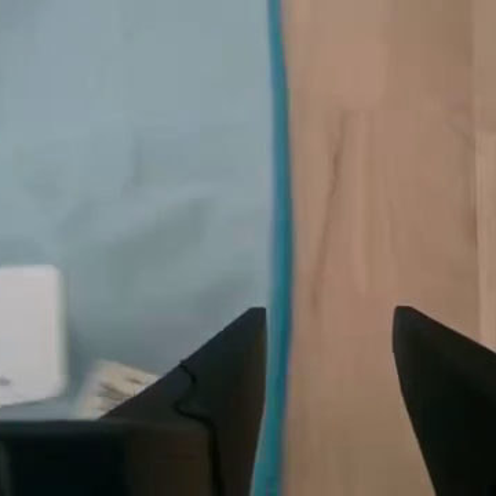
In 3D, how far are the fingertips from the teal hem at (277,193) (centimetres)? Close to 11.8cm.
